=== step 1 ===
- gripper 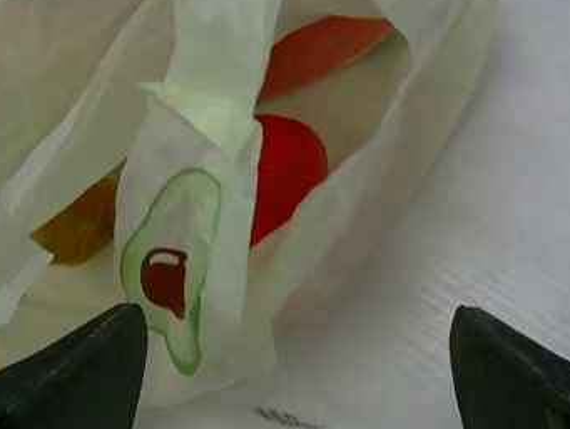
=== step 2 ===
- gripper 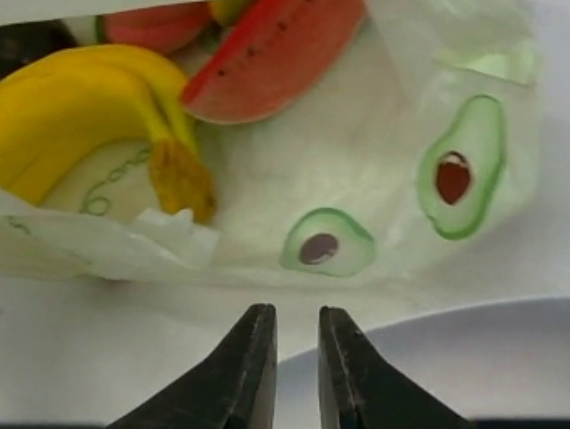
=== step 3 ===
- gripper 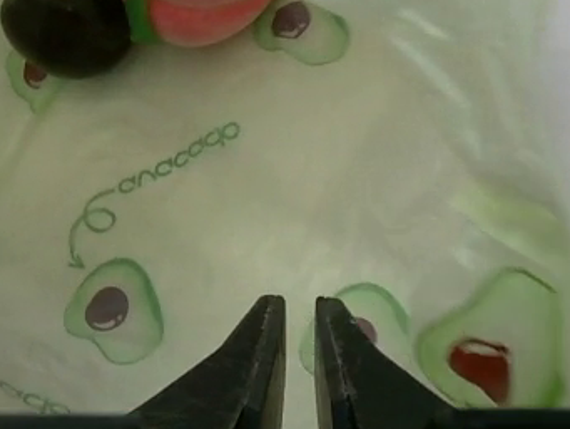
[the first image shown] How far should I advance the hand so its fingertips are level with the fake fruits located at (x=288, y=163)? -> approximately 84 millimetres
